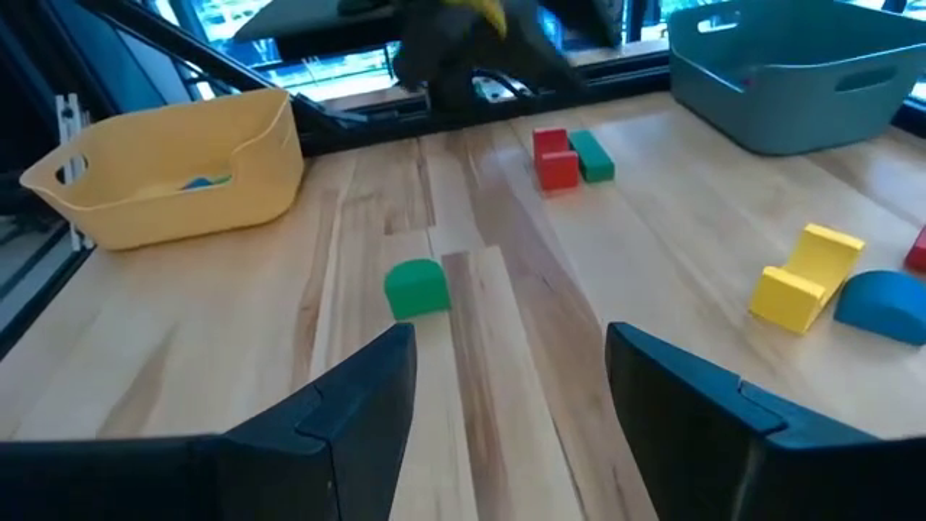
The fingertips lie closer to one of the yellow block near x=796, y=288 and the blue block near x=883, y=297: the yellow block.
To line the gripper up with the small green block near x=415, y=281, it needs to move 4.5 cm left.
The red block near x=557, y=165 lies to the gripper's right.
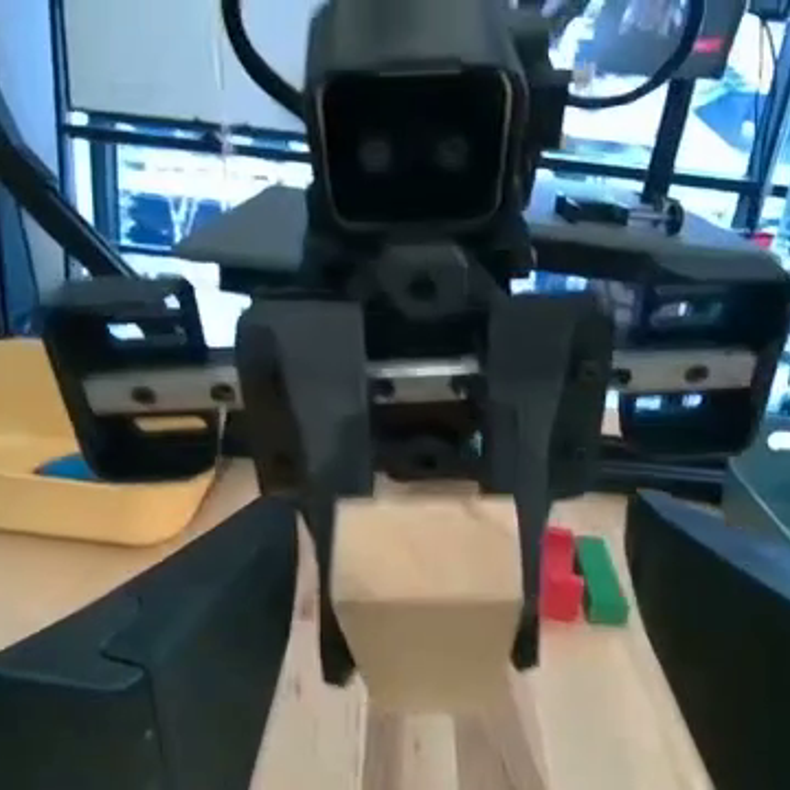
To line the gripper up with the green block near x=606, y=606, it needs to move 11.2 cm right.
